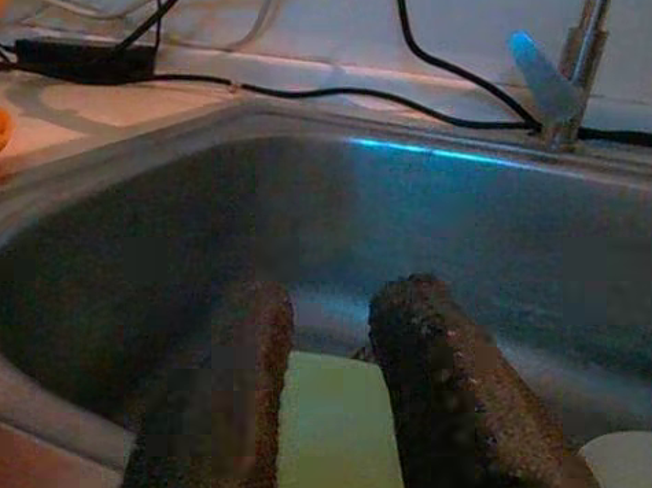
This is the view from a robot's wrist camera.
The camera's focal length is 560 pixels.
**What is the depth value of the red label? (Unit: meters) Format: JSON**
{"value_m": null}

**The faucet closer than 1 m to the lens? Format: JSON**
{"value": true}

